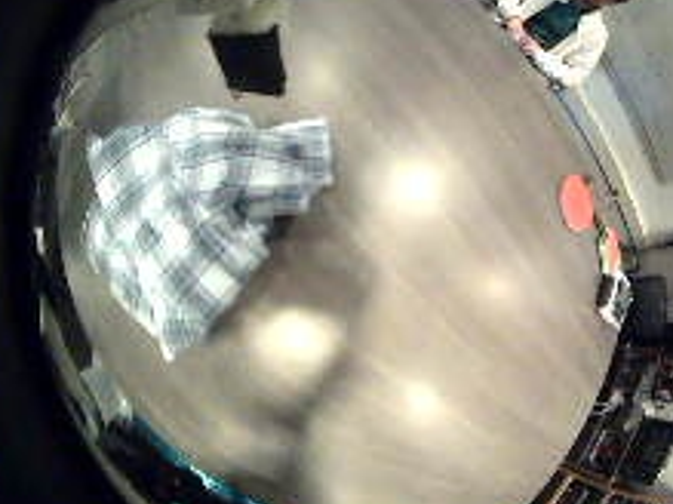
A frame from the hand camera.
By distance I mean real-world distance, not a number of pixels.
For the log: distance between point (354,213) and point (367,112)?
about 0.162 m
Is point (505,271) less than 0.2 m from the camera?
no
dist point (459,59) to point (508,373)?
about 0.667 m
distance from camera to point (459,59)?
about 0.350 m
